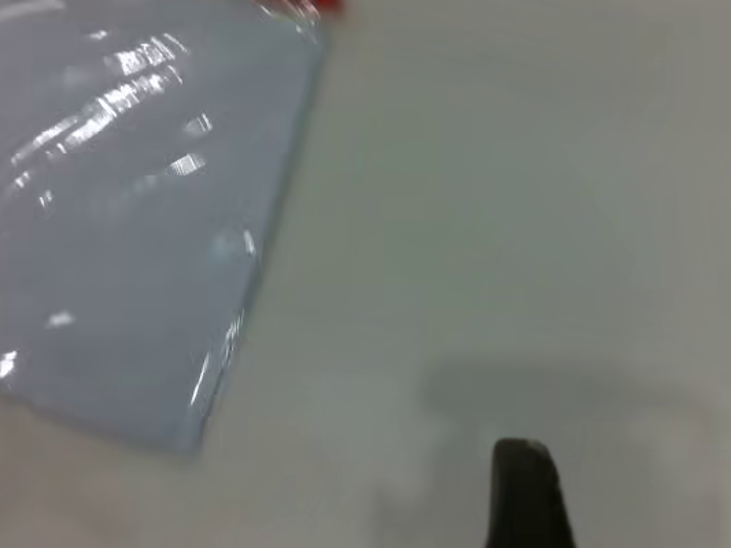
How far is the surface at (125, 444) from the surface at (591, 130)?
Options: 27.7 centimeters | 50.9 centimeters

27.7 centimeters

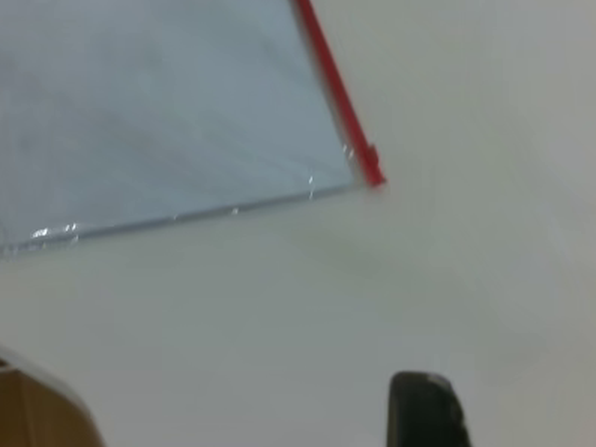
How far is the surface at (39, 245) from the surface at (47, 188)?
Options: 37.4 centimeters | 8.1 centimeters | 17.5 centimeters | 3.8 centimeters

3.8 centimeters

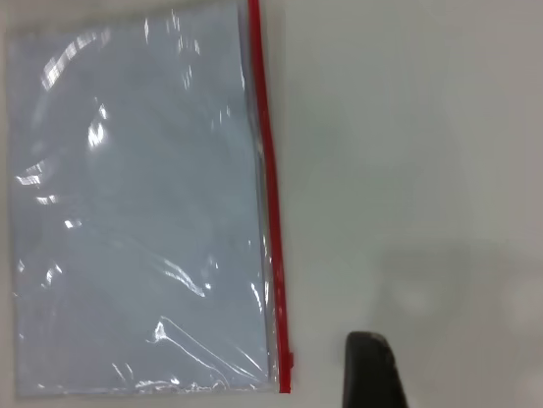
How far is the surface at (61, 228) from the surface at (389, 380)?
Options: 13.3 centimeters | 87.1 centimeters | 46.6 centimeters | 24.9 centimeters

46.6 centimeters

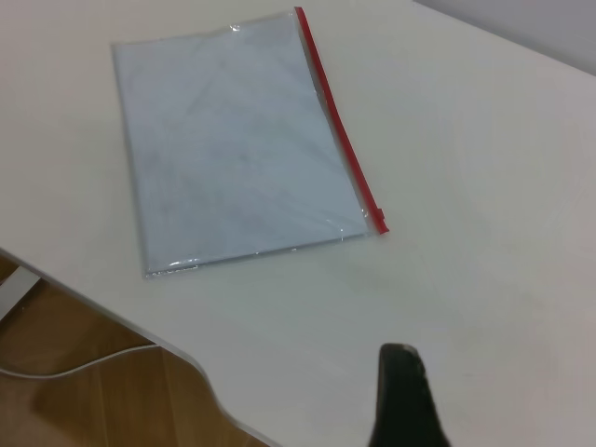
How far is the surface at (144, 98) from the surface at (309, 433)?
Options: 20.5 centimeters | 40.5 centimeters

40.5 centimeters

